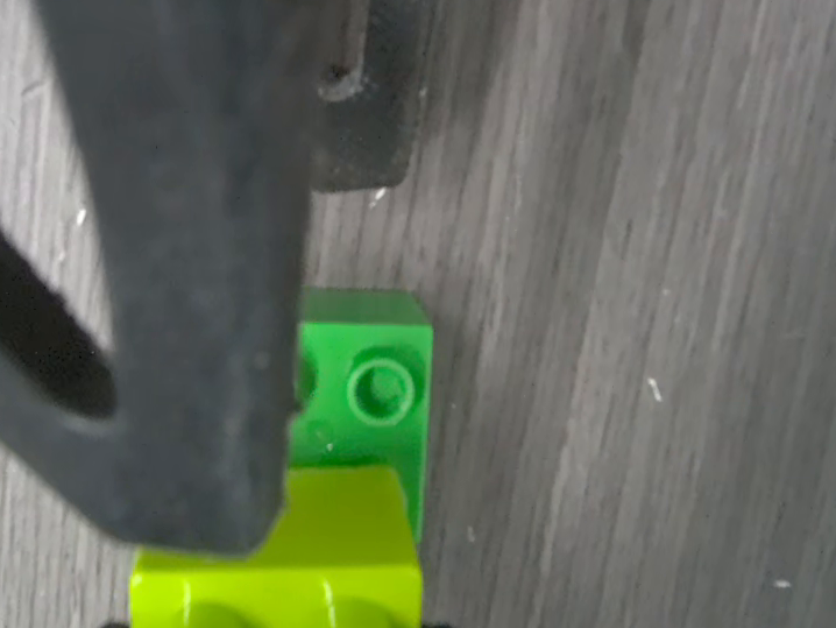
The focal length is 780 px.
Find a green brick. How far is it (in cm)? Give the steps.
Location: (295, 626)
Endpoints: (129, 603), (421, 586)
Span in the image = √((421 − 129)² + (603 − 586)²) = 292 px
True span ≈ 3.1 cm
Depth = focal length × true span ÷ span in the image = 780 × 3.1 ÷ 292 = 8.3 cm
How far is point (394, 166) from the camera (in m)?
0.108
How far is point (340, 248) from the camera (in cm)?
12.9
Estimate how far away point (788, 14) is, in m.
0.124
